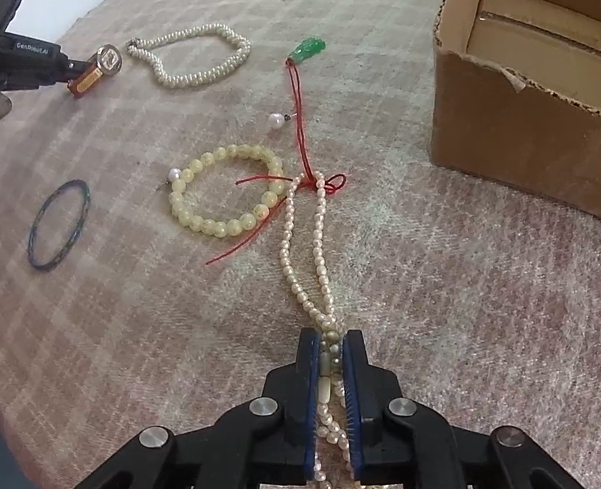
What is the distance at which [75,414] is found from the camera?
0.14 m

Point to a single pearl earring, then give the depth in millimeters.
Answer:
(274,121), 189 millimeters

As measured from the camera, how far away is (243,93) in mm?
212

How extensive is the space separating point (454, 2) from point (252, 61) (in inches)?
5.83

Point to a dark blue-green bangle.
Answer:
[61, 225]

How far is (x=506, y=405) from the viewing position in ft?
0.34

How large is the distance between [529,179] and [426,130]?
5.9 centimetres

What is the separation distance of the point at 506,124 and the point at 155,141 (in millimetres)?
202

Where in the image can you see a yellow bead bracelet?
(223, 190)

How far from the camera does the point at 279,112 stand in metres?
0.20

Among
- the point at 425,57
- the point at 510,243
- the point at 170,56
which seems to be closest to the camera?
the point at 510,243

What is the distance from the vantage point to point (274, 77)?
0.21m

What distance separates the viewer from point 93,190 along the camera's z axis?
0.21m

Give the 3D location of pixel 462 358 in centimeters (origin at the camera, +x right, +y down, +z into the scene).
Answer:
(6.0, 4.3, 11.8)

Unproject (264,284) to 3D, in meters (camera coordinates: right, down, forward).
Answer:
(-0.015, 0.017, 0.150)

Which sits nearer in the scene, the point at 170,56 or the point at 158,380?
the point at 158,380

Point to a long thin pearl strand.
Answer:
(315,260)

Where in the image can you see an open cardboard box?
(578, 145)

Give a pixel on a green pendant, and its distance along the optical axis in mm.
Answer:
[309, 49], 220 mm

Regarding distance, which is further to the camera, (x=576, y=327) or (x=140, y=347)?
(x=140, y=347)

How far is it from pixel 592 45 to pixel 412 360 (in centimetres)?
27.6

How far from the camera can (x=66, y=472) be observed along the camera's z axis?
0.416 ft

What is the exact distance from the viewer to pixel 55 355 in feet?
0.53
